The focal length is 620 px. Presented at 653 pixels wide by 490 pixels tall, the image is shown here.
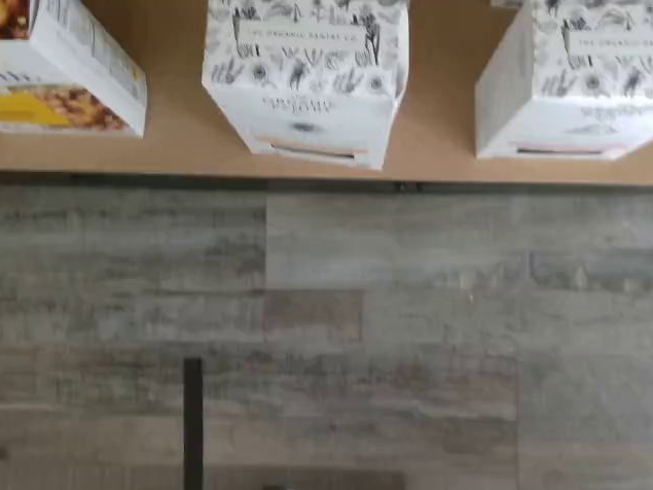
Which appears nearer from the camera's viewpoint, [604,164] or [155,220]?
[604,164]

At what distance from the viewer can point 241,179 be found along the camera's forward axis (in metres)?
0.630

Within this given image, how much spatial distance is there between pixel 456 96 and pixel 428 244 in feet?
0.479

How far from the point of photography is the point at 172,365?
61.8 cm

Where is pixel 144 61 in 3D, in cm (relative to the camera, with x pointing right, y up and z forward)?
(-16.5, 16.6, 57.2)

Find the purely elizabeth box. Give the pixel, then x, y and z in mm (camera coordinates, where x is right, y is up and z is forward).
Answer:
(64, 71), at (-172, 113, 414)

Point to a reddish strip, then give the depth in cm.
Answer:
(569, 145), 48.4 cm

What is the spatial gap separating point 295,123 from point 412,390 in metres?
0.302

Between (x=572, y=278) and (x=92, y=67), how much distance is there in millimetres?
465

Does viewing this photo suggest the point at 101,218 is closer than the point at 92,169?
No

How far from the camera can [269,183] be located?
0.631 metres

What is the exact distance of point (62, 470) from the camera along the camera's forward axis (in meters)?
0.614

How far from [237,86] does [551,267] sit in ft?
1.235

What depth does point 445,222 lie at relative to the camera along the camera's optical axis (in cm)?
62.0

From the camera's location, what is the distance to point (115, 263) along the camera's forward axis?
0.631 metres

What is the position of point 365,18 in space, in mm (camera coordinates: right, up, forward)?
(23, 133, 370)

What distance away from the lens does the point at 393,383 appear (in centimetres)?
60.5

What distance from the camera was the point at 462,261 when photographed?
24.18 inches

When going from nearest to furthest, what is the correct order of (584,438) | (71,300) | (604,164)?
1. (604,164)
2. (584,438)
3. (71,300)
